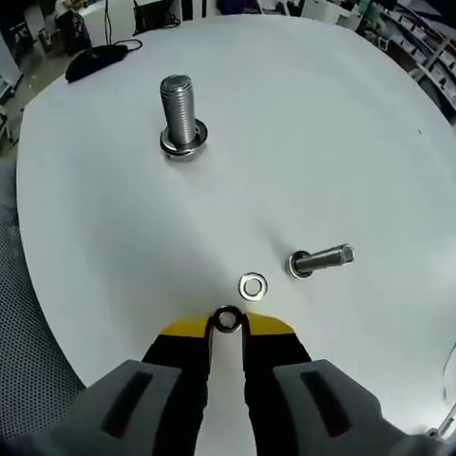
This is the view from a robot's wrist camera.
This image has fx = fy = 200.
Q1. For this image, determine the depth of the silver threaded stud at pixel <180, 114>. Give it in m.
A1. Around 0.109 m

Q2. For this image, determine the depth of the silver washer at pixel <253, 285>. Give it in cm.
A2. Around 12.7 cm

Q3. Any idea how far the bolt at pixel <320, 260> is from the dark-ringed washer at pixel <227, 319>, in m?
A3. Around 0.068 m

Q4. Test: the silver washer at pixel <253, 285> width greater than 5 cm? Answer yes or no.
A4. No

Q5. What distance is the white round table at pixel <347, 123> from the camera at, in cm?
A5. Around 17.3 cm

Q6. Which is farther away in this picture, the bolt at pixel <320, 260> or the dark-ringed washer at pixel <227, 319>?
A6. The dark-ringed washer

